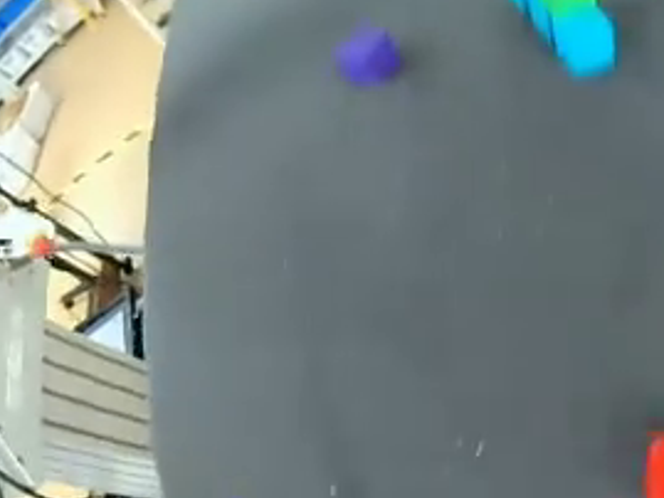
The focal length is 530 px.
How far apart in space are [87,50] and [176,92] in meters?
3.435

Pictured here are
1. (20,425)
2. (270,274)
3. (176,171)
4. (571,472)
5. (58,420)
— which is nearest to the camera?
(571,472)

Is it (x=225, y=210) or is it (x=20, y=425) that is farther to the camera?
(x=20, y=425)

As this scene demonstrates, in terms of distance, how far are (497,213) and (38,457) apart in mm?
513

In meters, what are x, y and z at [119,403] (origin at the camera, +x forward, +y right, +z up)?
(0.655, -0.300, -0.194)

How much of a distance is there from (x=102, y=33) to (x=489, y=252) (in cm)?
384.8

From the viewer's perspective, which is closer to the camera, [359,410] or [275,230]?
[359,410]

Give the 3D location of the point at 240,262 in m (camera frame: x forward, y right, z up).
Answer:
(0.344, -0.061, -0.008)

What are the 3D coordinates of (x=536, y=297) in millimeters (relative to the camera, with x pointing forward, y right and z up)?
(237, 98, -22)

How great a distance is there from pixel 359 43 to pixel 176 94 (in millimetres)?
238

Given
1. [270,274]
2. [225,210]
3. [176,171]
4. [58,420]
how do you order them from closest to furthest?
[270,274] → [225,210] → [176,171] → [58,420]

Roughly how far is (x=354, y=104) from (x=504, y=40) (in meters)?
0.116

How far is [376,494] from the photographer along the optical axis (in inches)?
8.98

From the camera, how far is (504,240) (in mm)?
261

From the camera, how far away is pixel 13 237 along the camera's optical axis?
54.1cm

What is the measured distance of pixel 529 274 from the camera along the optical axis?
0.804 ft

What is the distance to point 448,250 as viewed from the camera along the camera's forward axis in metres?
0.274

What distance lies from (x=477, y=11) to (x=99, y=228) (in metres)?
1.863

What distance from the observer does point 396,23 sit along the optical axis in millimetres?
402

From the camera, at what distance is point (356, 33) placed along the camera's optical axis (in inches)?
16.49

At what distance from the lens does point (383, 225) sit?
0.990ft

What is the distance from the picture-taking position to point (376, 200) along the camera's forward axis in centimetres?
31.4

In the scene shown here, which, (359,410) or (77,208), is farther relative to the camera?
(77,208)
